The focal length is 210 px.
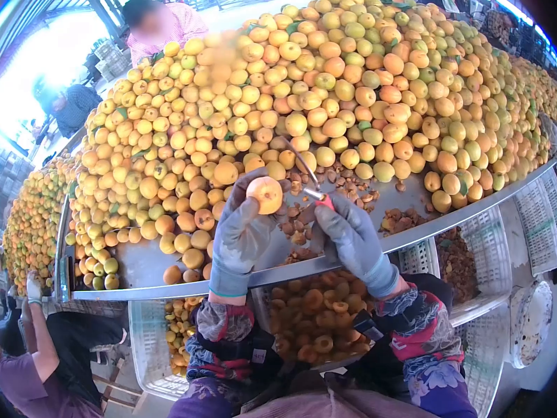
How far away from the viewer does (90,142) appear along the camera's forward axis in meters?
0.432

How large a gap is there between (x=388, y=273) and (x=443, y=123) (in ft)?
1.287

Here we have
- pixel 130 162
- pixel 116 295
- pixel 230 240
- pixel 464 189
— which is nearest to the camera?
pixel 230 240

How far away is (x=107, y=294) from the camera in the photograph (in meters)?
0.383

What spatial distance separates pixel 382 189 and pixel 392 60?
0.299 m

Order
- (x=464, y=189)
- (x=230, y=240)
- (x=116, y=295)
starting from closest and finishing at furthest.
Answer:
(x=230, y=240) → (x=464, y=189) → (x=116, y=295)

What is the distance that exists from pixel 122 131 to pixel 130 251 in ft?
1.085

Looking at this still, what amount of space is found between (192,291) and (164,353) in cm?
56.6

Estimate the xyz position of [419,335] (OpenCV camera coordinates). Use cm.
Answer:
(20.0, 17.4, 21.2)

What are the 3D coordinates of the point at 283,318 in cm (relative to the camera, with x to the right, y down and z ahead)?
(1.6, 28.8, 51.2)

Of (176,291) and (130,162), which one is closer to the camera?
(176,291)

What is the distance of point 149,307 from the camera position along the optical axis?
0.646 meters

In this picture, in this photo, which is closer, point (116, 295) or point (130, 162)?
point (116, 295)

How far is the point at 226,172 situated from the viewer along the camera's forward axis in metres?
0.438

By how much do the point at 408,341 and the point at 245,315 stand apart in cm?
24.2

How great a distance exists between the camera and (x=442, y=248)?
0.647 metres

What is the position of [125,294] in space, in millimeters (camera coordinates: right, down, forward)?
(-357, 201, 377)

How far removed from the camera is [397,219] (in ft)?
1.254

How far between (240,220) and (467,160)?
0.491 metres

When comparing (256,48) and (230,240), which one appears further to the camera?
(256,48)

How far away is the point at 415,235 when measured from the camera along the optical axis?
1.080 feet

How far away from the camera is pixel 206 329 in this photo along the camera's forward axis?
0.849ft

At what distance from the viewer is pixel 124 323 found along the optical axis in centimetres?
74.8
